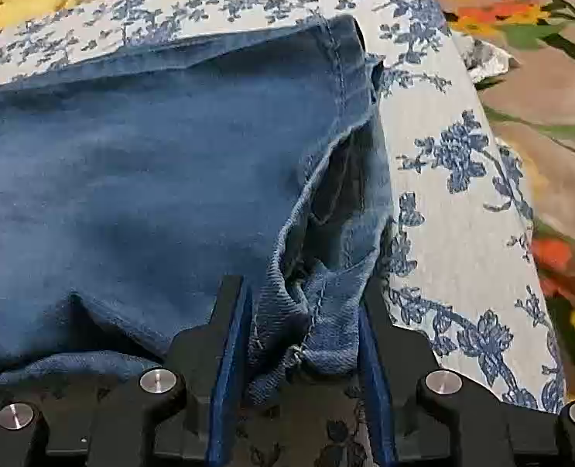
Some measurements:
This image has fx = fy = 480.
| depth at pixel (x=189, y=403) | 3 in |
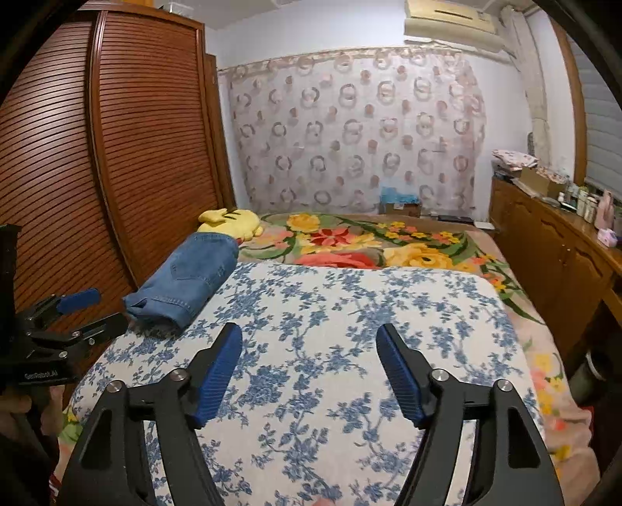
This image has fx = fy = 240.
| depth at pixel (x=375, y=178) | 72 in |
